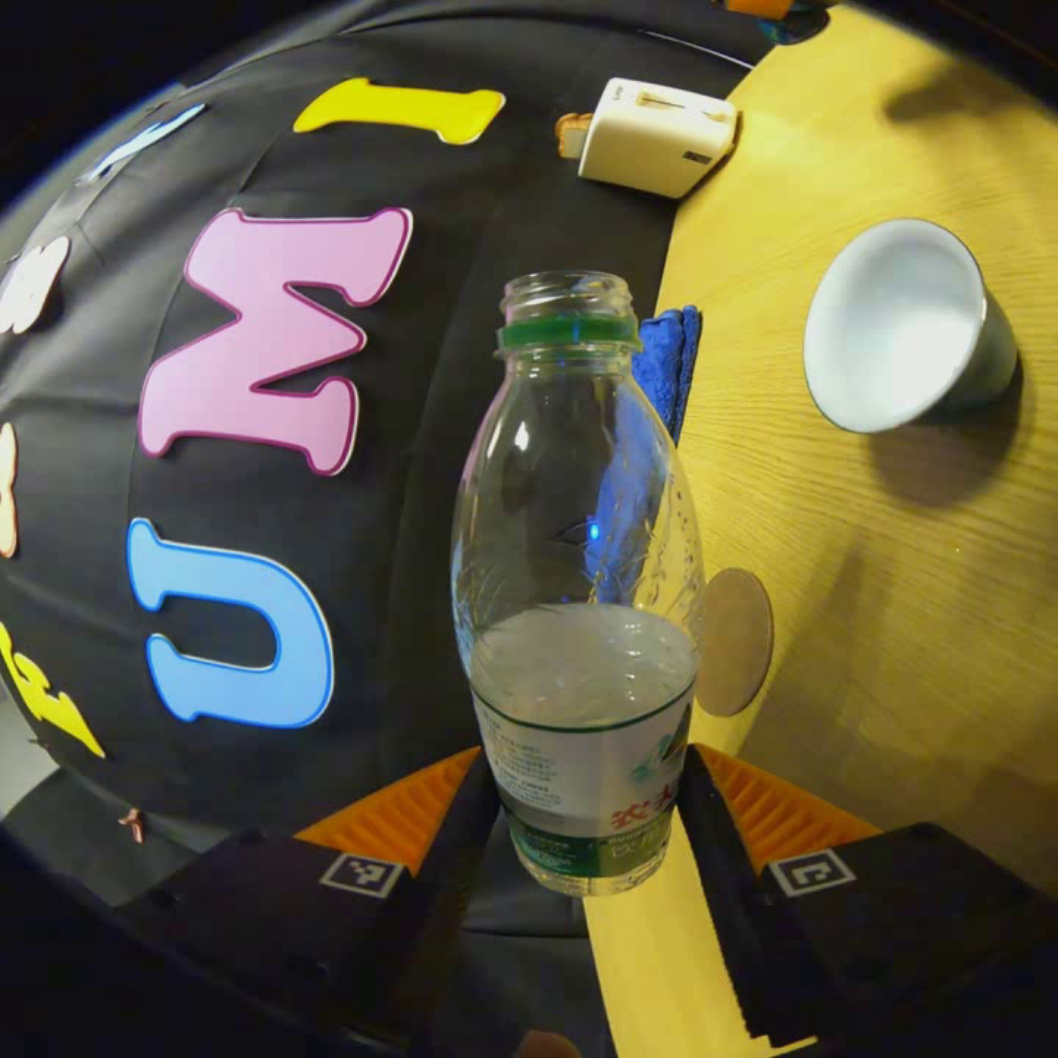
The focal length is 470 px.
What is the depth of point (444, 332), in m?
0.454
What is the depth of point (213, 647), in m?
0.439
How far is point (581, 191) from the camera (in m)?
0.447
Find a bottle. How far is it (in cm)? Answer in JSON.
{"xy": [578, 575], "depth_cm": 9.0}
